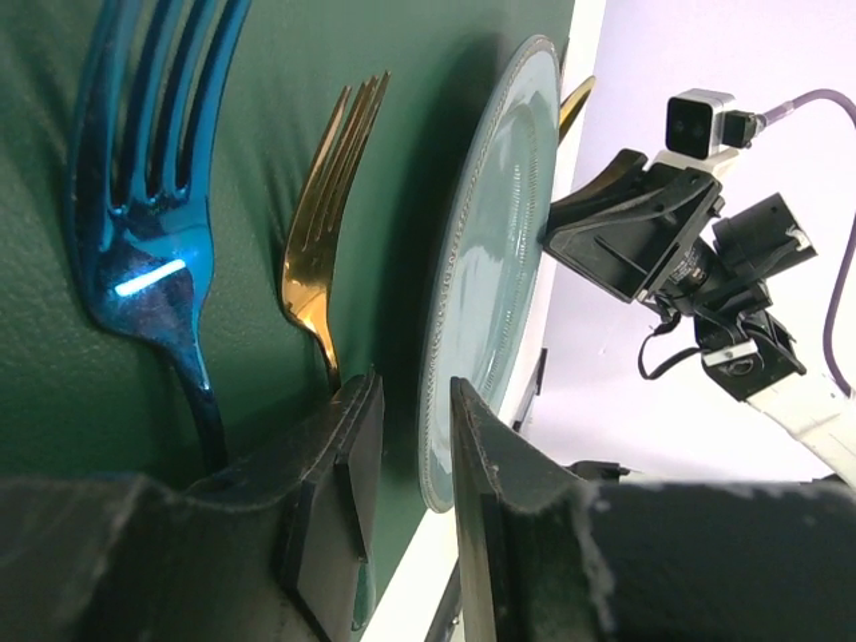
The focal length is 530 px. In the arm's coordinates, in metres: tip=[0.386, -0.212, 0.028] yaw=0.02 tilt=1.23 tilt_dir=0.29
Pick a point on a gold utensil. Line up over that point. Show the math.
Gold utensil: pixel (313, 240)
Where the gripper would land: (344, 363)
Error right in the image ≈ -0.011 m
Error up in the image ≈ 0.047 m
Image right, in the arm's axes = (cos(yaw), sin(yaw)) = (cos(0.02), sin(0.02)) = (1.000, 0.020)
Image up, in the arm's axes = (-sin(yaw), cos(yaw)) = (-0.020, 1.000)
Move = error right × image right + error up × image up = -0.011 × (1.000, 0.020) + 0.047 × (-0.020, 1.000) = (-0.012, 0.047) m
New position = tip + move = (0.386, -0.212) + (-0.012, 0.047) = (0.374, -0.165) m
Length of the move = √((-0.012)² + 0.047²) = 0.049 m
Lined up before the move (within 0.02 m)? 0.049 ≥ 0.02, so no
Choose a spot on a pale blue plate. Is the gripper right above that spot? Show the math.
Pale blue plate: pixel (491, 250)
Where the gripper would land: (344, 363)
Error right in the image ≈ 0.145 m
Error up in the image ≈ -0.034 m (measured parallel to the ground, though from here the point appears above the landing spot)
Image right, in the arm's axes = (cos(yaw), sin(yaw)) = (cos(0.02), sin(0.02)) = (1.000, 0.020)
Image up, in the arm's axes = (-sin(yaw), cos(yaw)) = (-0.020, 1.000)
Move = error right × image right + error up × image up = 0.145 × (1.000, 0.020) + (-0.034) × (-0.020, 1.000) = (0.146, -0.031) m
New position = tip + move = (0.386, -0.212) + (0.146, -0.031) = (0.532, -0.243) m
Length of the move = √(0.146² + (-0.031)²) = 0.149 m
Lined up (within 0.02 m)? 0.149 ≥ 0.02, so no
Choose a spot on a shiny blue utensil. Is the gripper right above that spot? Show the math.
Shiny blue utensil: pixel (138, 226)
Where the gripper would land: (344, 363)
Error right in the image ≈ -0.053 m
Error up in the image ≈ 0.069 m
Image right, in the arm's axes = (cos(yaw), sin(yaw)) = (cos(0.02), sin(0.02)) = (1.000, 0.020)
Image up, in the arm's axes = (-sin(yaw), cos(yaw)) = (-0.020, 1.000)
Move = error right × image right + error up × image up = -0.053 × (1.000, 0.020) + 0.069 × (-0.020, 1.000) = (-0.054, 0.068) m
New position = tip + move = (0.386, -0.212) + (-0.054, 0.068) = (0.332, -0.144) m
Length of the move = √((-0.054)² + 0.068²) = 0.087 m
Lined up (within 0.02 m)? 0.087 ≥ 0.02, so no
